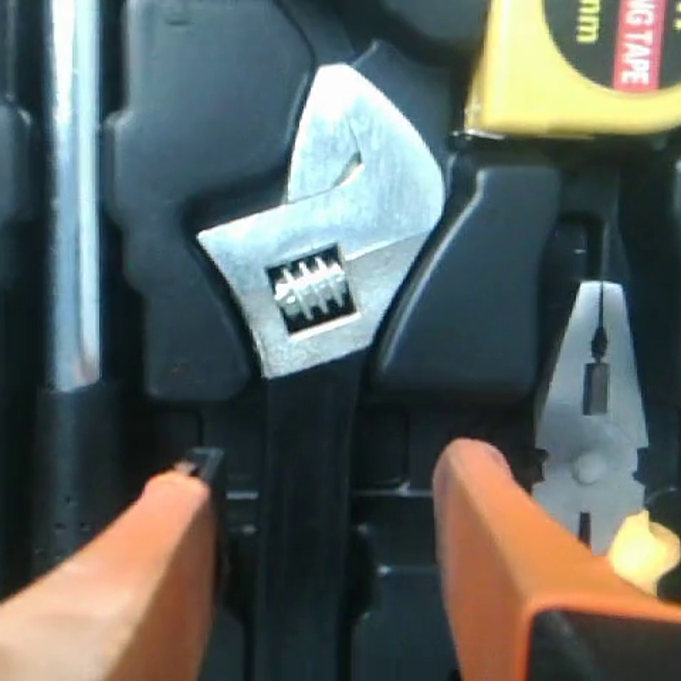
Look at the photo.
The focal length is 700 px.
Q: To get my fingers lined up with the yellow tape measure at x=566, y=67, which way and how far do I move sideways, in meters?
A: Maybe 0.044 meters to the right.
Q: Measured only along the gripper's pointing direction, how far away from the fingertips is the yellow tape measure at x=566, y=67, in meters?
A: Around 0.039 meters forward.
